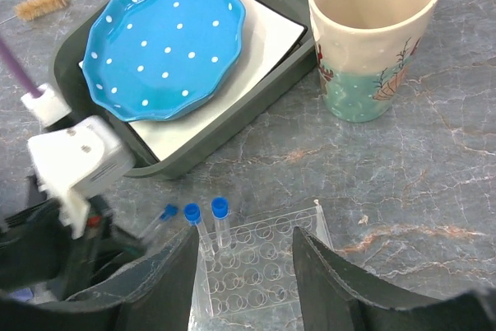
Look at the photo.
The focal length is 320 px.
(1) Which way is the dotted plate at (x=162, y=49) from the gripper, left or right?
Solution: left
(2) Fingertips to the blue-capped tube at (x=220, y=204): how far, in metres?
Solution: 0.111
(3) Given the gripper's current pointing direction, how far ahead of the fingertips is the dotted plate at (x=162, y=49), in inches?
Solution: 11.1
